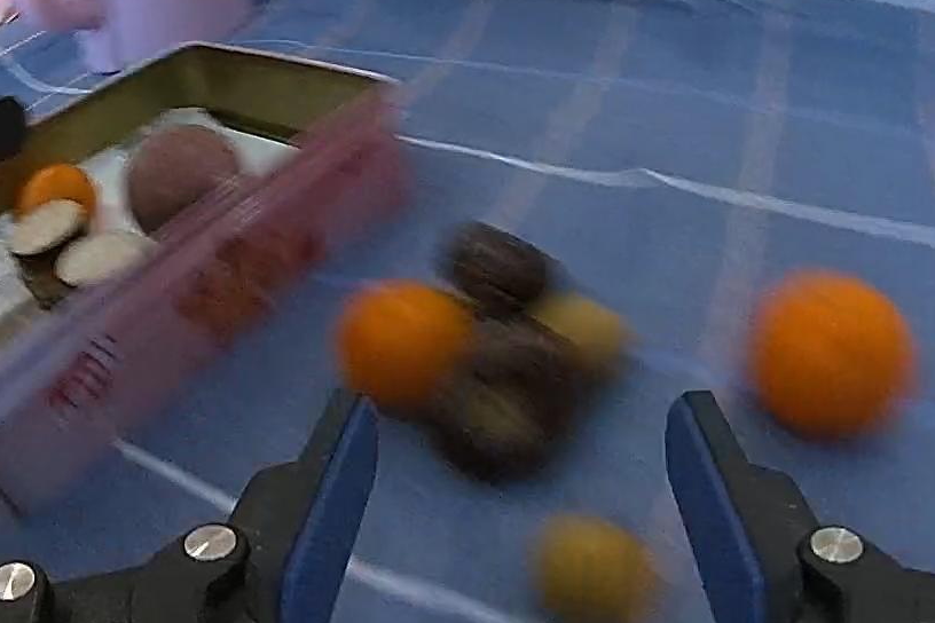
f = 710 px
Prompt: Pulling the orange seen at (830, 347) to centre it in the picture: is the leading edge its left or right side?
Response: left

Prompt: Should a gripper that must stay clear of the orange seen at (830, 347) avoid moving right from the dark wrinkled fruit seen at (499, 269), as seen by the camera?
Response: yes

